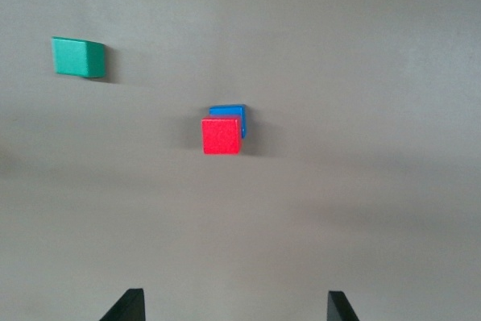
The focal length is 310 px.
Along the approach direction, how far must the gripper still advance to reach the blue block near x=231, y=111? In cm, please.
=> 31.9 centimeters
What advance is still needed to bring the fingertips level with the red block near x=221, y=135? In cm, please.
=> 27.5 centimeters
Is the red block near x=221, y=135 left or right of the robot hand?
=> left
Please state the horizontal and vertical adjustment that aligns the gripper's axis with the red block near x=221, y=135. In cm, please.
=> 3.8 centimeters to the left / 9.6 centimeters up
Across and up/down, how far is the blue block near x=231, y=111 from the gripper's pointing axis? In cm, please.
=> 2.8 centimeters to the left / 13.3 centimeters up
